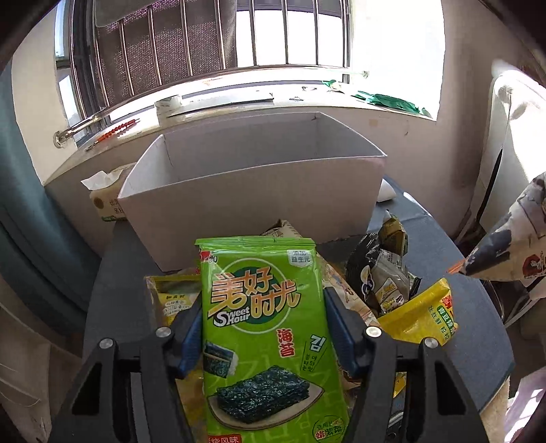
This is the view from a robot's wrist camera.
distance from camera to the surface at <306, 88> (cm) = 63.2
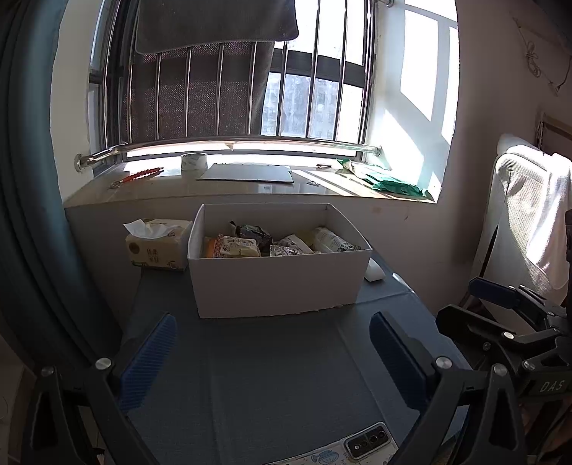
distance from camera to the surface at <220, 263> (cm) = 30.9
